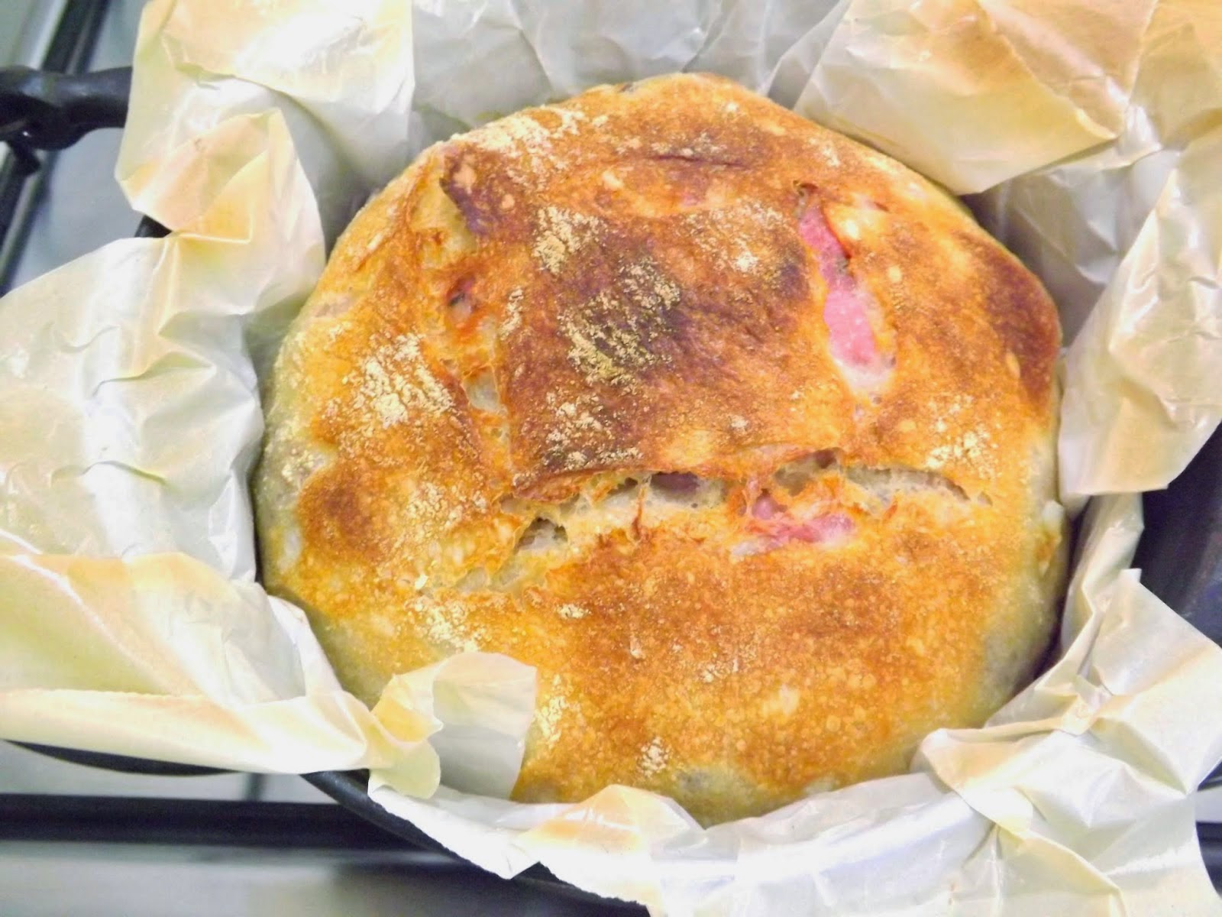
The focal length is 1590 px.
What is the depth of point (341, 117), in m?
0.450
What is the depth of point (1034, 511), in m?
0.412
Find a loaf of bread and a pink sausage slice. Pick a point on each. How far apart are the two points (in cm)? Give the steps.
Loaf of bread: at (677, 443), depth ≈ 39.5 cm
Pink sausage slice: at (842, 301), depth ≈ 41.8 cm
Offset in the image plane ≈ 5.8 cm
Depth offset = 41.8 - 39.5 = 2.3 cm
Total distance = √(offset in the image plane² + depth offset²) = √(5.8² + 2.3²) = 6.2 cm
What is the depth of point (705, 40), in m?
0.484
